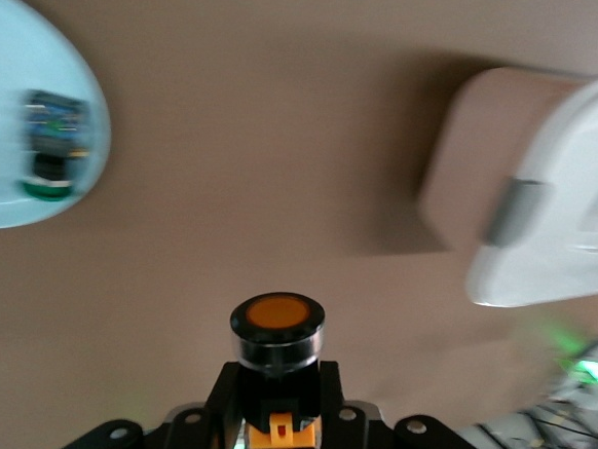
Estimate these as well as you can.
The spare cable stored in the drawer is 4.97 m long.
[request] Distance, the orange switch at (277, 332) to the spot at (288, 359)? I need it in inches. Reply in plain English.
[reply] Straight line: 0.4 inches.
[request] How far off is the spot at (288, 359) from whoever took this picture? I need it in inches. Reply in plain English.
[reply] It's about 5.3 inches away.
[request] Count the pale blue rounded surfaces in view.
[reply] Just one
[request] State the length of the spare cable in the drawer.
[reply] 4.97 m
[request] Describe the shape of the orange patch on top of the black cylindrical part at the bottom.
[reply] It is round, looking like an oval from this angle.
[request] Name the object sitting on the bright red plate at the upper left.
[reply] The plate-like surface is pale blue, not red, and a small circuit board with a black cylindrical part is on it.
